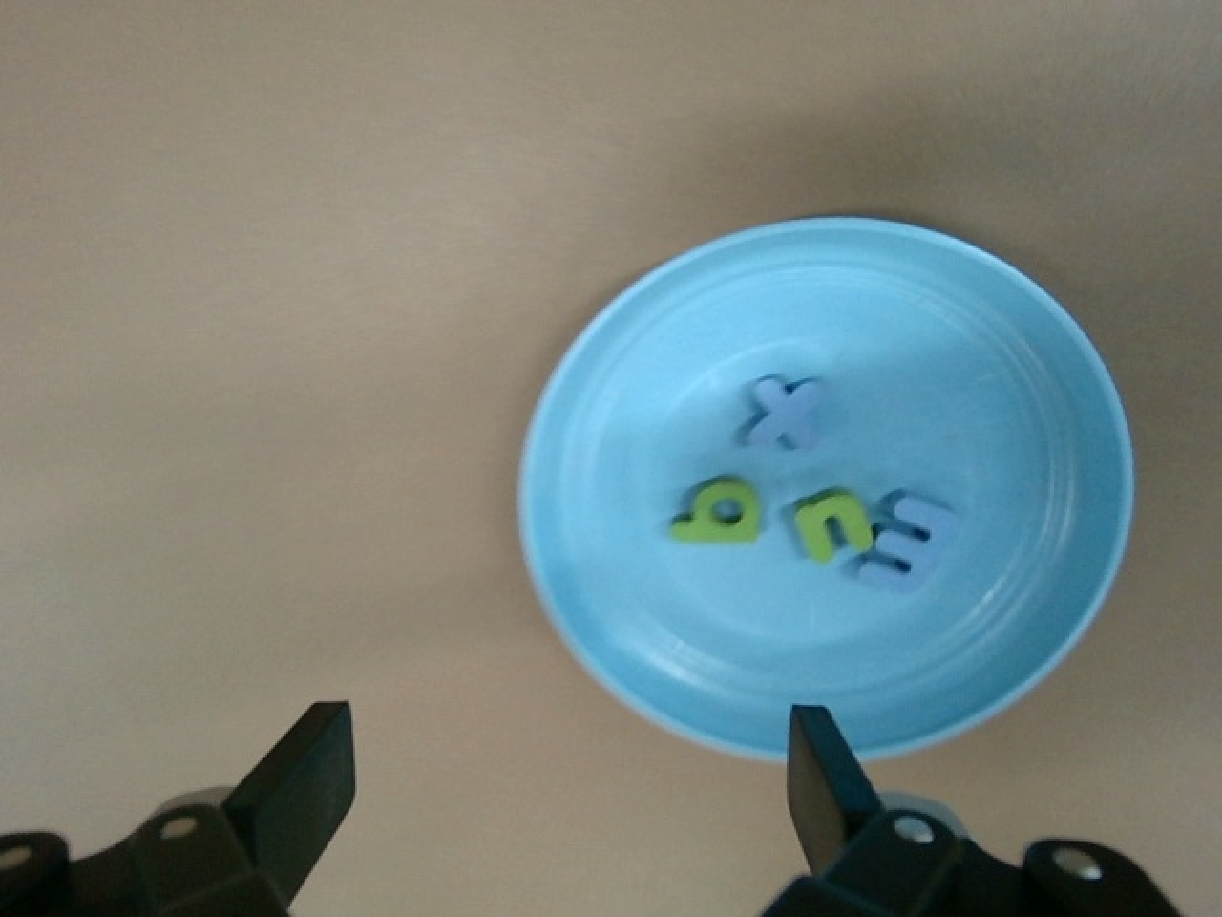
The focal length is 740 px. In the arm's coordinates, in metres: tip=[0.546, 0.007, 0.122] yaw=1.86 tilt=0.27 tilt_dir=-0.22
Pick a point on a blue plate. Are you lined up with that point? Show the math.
Blue plate: pixel (829, 459)
Where the gripper would land: (634, 523)
Error right in the image ≈ 0.071 m
Error up in the image ≈ 0.028 m
Image right, in the arm's axes = (cos(yaw), sin(yaw)) = (cos(1.86), sin(1.86)) = (-0.285, 0.958)
Image up, in the arm's axes = (-sin(yaw), cos(yaw)) = (-0.958, -0.285)
Move = error right * image right + error up * image up = 0.071 * (-0.285, 0.958) + 0.028 * (-0.958, -0.285) = (-0.047, 0.060) m
Goal = tip + move = (0.546, 0.007) + (-0.047, 0.060) = (0.499, 0.067) m
Distance to move = sqrt((-0.047)^2 + 0.060^2) = 0.076 m
Lined up (within 0.02 m)? 0.076 >= 0.02, so no
